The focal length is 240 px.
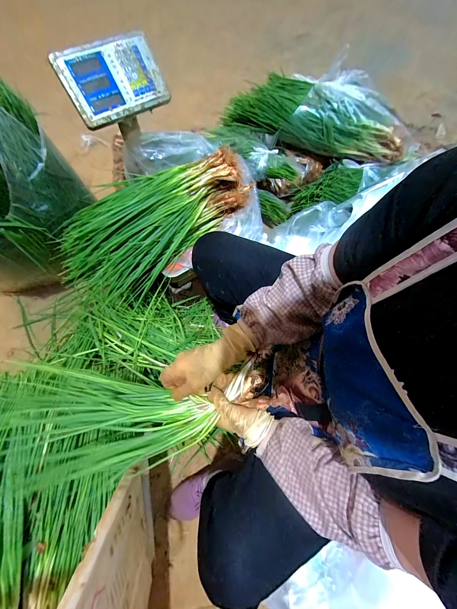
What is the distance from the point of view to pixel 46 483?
0.508 meters

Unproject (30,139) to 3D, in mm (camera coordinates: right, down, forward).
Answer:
(-461, -384, 555)

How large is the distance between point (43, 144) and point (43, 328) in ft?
1.938

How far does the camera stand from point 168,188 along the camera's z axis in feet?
2.183

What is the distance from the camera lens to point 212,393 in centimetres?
41.8

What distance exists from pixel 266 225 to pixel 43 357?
970 millimetres

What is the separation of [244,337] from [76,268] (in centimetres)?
57.3

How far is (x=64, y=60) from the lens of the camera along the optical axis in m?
0.552

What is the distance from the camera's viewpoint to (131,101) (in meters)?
0.625

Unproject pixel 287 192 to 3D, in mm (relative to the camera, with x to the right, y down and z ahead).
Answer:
(254, -479, 1020)

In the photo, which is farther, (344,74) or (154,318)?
(344,74)

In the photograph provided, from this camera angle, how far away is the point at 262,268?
516 millimetres

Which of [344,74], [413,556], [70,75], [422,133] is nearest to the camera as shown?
[413,556]

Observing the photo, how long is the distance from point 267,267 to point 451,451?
1.290 feet

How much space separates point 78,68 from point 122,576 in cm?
105.3

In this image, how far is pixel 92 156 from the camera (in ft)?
4.108

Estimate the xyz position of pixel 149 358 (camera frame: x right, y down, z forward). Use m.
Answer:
(-0.209, 0.144, 0.636)

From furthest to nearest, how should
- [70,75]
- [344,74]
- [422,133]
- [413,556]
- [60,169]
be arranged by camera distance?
[422,133] > [344,74] > [60,169] > [70,75] > [413,556]

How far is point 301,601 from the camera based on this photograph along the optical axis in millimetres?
465

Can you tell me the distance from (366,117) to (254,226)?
595 millimetres

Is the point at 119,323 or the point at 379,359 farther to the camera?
the point at 119,323

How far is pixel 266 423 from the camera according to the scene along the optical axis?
15.42 inches

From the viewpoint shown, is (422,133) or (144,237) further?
(422,133)
